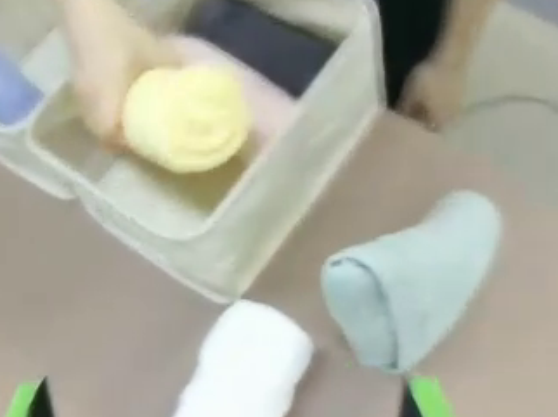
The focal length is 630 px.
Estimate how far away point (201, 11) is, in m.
0.646
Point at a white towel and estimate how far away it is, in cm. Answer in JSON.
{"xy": [253, 357], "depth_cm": 48.8}
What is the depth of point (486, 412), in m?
0.496
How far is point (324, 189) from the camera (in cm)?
61.7
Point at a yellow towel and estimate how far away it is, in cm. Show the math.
Position in the image: (188, 121)
Edges: (123, 119), (250, 119)
Apparent size = 250 - 123 = 127 px
Physical size ≈ 10.6 cm
Distance = focal length × physical size / apparent size = 630 × 10.6 / 127 = 52.6 cm
